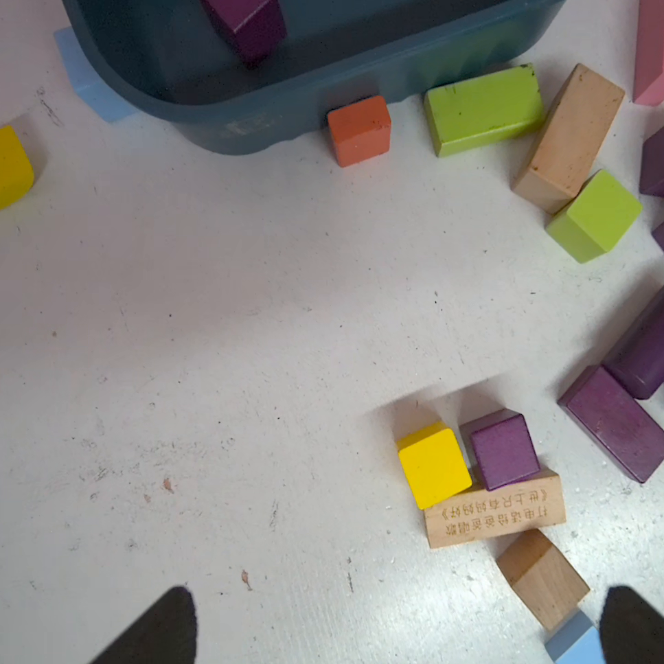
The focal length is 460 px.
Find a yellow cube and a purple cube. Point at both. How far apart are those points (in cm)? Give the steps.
Yellow cube: at (434, 465), depth ≈ 22.4 cm
Purple cube: at (505, 450), depth ≈ 22.7 cm
Offset across the image ≈ 3.5 cm
Depth offset = 22.7 − 22.4 = 0.3 cm
Total distance = √(offset across the image² + depth offset²) = √(3.5² + 0.3²) = 3.5 cm
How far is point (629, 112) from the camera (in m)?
0.262
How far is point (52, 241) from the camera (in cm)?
24.4
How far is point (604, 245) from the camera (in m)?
0.231
